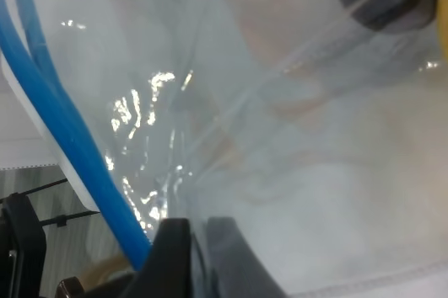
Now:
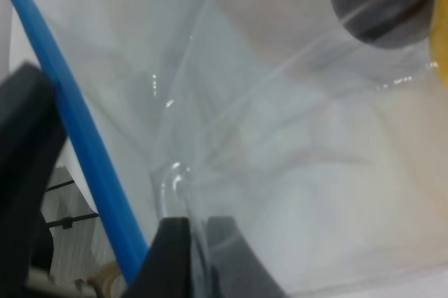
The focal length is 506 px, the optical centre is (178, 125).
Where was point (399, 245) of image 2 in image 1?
[390, 241]
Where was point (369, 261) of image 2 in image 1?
[360, 257]
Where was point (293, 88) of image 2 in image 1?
[285, 85]
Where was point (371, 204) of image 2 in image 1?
[363, 201]
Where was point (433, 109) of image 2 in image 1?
[424, 106]
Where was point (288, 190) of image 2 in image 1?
[281, 187]
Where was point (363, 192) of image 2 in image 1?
[354, 188]
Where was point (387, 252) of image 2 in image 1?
[378, 248]
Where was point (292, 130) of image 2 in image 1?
[284, 126]
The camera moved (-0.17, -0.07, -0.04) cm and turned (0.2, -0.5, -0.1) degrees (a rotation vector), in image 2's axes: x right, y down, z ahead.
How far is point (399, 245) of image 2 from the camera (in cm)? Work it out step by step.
Match in image 1: (390, 241)
Lens distortion: small
Without the rotation = (390, 241) rotated by (-0.2, 0.5, 0.1) degrees = (395, 244)
Shift in x = 395 − 399 = -4 px, too small to triangulate
Depth by eye ≈ 26.2 cm
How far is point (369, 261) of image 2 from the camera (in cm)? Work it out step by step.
Match in image 1: (360, 257)
Lens distortion: small
Without the rotation = (360, 257) rotated by (-0.2, 0.5, 0.1) degrees = (365, 260)
Shift in x = 365 − 369 = -4 px, too small to triangulate
Depth by eye ≈ 27.5 cm
